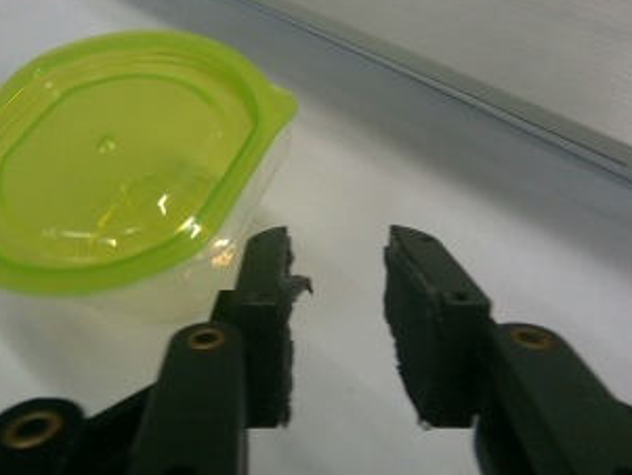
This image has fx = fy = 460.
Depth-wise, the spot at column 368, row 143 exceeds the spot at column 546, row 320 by 4.7 centimetres.
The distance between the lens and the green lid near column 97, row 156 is 14.3 centimetres.
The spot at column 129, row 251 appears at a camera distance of 12.3 centimetres.
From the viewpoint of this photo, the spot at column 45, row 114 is 15.4 centimetres away.
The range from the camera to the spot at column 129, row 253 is 12.2 centimetres.
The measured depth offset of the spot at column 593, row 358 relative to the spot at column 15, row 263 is 3.5 centimetres.
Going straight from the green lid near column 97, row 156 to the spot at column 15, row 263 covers 4.2 centimetres.
